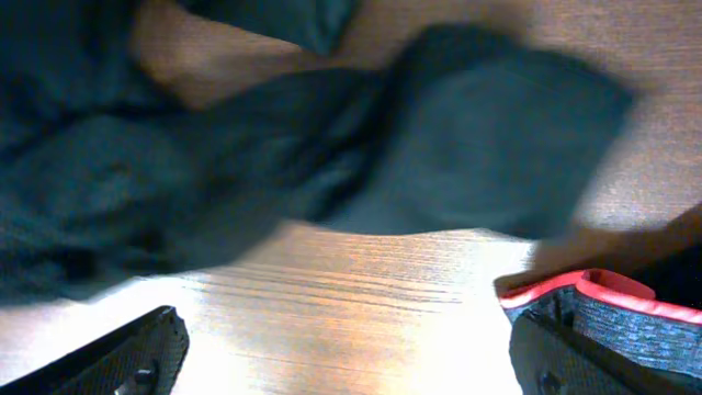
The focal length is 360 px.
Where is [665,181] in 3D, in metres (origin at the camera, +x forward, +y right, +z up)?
(0.257, 0.231, 0.011)

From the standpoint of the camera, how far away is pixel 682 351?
0.23m

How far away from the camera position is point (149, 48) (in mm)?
309

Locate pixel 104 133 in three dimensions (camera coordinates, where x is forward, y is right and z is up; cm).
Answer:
(31.3, -21.6, 5.6)

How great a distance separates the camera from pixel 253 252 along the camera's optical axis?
0.34 m

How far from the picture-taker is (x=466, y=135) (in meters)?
0.26

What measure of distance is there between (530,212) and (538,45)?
12.3cm

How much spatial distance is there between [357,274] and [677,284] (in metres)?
0.24

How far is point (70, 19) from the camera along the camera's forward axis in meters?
0.30

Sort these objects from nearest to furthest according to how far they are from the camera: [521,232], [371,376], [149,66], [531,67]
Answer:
[531,67] < [521,232] < [149,66] < [371,376]

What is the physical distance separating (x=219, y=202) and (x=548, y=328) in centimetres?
28.7

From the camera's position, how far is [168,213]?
0.33 metres

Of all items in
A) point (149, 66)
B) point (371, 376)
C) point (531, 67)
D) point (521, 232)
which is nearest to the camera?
point (531, 67)

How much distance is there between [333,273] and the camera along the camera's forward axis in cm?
32.6

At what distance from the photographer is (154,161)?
0.31 metres

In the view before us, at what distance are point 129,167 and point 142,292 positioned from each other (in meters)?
0.14

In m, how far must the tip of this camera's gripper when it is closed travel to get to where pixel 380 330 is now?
0.26

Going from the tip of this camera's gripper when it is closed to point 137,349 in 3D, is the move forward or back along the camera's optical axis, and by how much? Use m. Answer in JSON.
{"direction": "back", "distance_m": 0.020}

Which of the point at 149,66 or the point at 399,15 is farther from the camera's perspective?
the point at 149,66

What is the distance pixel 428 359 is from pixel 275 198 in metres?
0.20

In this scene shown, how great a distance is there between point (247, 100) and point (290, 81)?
0.04 meters

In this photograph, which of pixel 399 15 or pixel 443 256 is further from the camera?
pixel 443 256

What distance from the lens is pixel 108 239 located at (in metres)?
0.34

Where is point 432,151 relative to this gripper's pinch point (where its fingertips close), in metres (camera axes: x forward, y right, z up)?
(0.169, 0.063, 0.068)

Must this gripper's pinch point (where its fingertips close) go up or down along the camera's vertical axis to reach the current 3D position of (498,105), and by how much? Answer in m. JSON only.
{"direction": "up", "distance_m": 0.099}

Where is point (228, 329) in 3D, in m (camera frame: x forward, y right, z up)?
(0.364, -0.122, -0.137)

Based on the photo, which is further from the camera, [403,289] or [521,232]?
[403,289]
